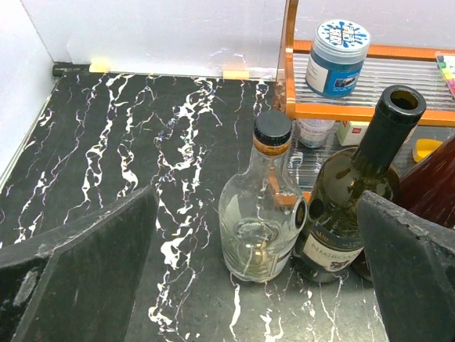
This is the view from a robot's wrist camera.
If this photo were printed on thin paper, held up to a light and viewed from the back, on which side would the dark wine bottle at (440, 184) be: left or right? left
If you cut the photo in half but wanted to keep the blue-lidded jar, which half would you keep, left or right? right
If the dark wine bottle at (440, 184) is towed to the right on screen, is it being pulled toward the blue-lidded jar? no
